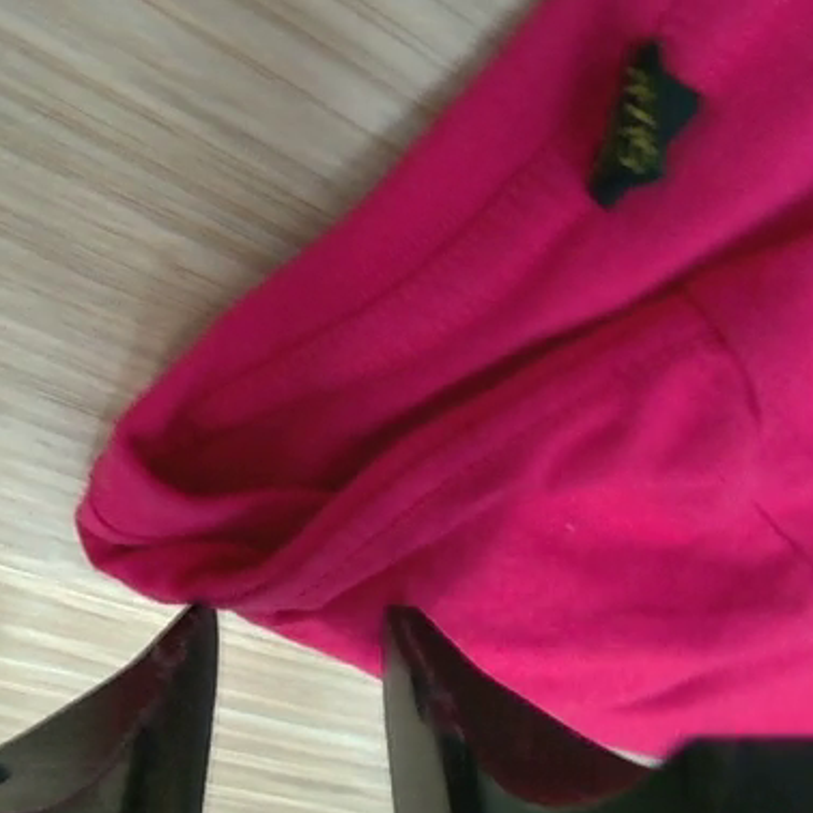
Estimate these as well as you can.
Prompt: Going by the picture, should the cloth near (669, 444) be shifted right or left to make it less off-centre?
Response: left

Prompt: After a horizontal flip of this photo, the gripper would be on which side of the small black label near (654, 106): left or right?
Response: right

